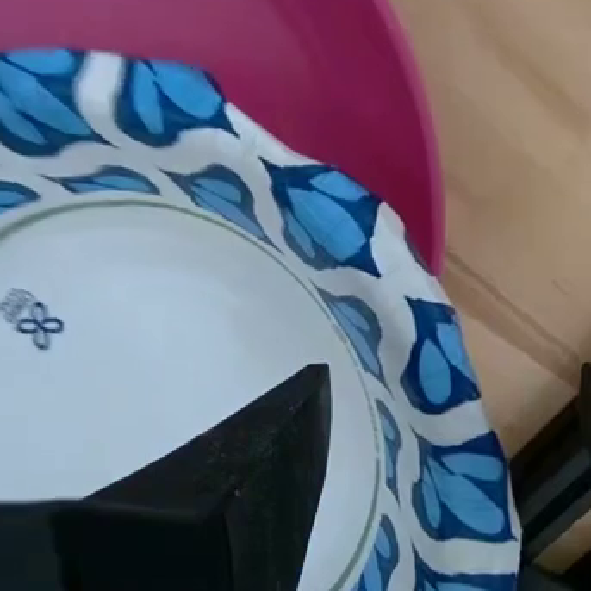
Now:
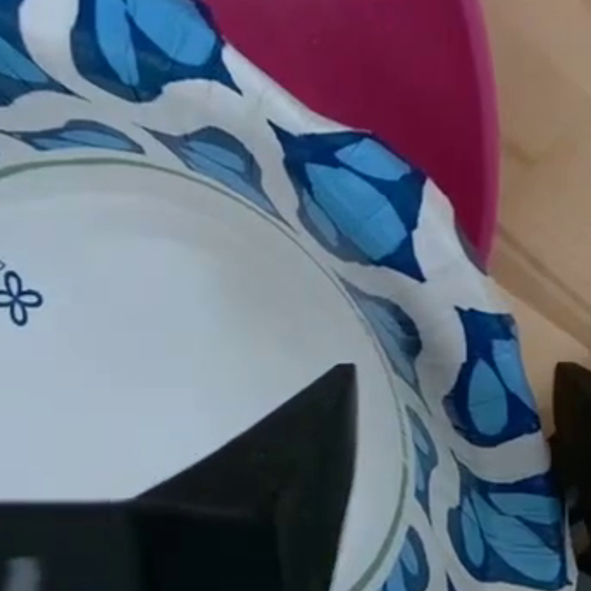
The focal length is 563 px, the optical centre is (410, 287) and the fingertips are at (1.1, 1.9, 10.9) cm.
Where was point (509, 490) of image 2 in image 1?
[456, 451]
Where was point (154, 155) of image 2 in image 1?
[167, 195]
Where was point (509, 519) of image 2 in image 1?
[458, 478]
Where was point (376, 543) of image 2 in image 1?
[353, 541]
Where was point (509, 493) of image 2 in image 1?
[457, 454]
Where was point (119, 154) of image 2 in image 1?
[139, 195]
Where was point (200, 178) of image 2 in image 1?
[204, 213]
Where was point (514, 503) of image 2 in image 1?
[461, 463]
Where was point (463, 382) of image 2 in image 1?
[414, 360]
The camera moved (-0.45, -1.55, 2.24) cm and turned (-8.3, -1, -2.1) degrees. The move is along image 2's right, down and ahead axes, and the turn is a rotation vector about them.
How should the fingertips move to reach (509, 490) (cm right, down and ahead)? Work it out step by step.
Same point in image 1: (456, 451)
Lens distortion: small
Corrected for the turn = (456, 451) rotated by (8.3, 1, 2.1) degrees = (460, 367)
Shift in y = 367 − 490 = -123 px
Pixels from centre = 367 − 287 = 80 px
Depth = (focal length × move down − pixels from centre × move ahead) / shift = (563 × (-1.55) − 80 × 2.24) / (-123) = (-872.65 − 179.2) / (-123) = -1051.85 / (-123) = 8.6 cm
Right of the camera = (x − centre x) × depth / focal length = (509 − 410) × 8.6 / 563 = 1.5 cm
Down from the camera = (y − centre y) × depth / focal length = (490 − 287) × 8.6 / 563 = 3.1 cm
From the fingertips = (right, down, depth) − fingertips = (1.5, 3.1, 8.6) − (1.1, 1.9, 10.9) = (0.4, 1.2, -2.3) cm
If I closed now, would that point be between the fingertips? maybe
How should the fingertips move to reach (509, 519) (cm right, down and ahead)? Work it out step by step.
Same point in image 1: (458, 478)
Lens distortion: small
Corrected for the turn = (458, 478) rotated by (8.3, 1, 2.1) degrees = (461, 393)
Shift in y = 393 − 519 = -126 px
Pixels from centre = 393 − 287 = 106 px
Depth = (focal length × move down − pixels from centre × move ahead) / shift = (563 × (-1.55) − 106 × 2.24) / (-126) = (-872.65 − 237.44) / (-126) = -1110.09 / (-126) = 8.8 cm
Right of the camera = (x − centre x) × depth / focal length = (509 − 410) × 8.8 / 563 = 1.5 cm
Down from the camera = (y − centre y) × depth / focal length = (519 − 287) × 8.8 / 563 = 3.6 cm
From the fingertips = (right, down, depth) − fingertips = (1.5, 3.6, 8.8) − (1.1, 1.9, 10.9) = (0.4, 1.7, -2.1) cm
If I closed now, would that point be between the fingertips? maybe
